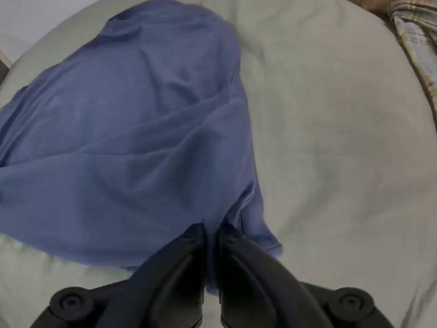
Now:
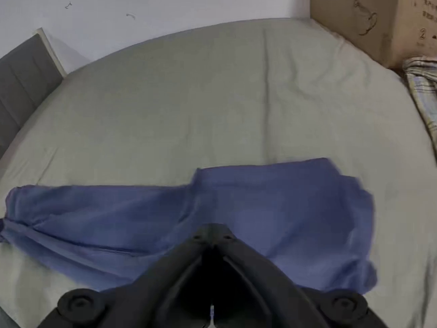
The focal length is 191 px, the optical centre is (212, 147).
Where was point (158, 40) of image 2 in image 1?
[95, 5]
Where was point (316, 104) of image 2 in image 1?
[263, 55]
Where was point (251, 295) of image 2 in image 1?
on the gripper
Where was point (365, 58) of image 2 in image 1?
out of view
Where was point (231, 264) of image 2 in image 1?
on the gripper
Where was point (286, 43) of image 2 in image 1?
out of view
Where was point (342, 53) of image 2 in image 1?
out of view
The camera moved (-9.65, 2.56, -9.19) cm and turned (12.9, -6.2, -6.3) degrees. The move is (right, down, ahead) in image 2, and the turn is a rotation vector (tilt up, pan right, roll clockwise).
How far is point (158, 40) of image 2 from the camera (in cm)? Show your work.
Match in image 1: (95, 5)
Lens distortion: too large to triangulate
Depth ≈ 81.9 cm
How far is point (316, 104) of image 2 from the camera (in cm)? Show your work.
Match in image 1: (263, 55)
Lens distortion: too large to triangulate
Depth ≈ 31.1 cm
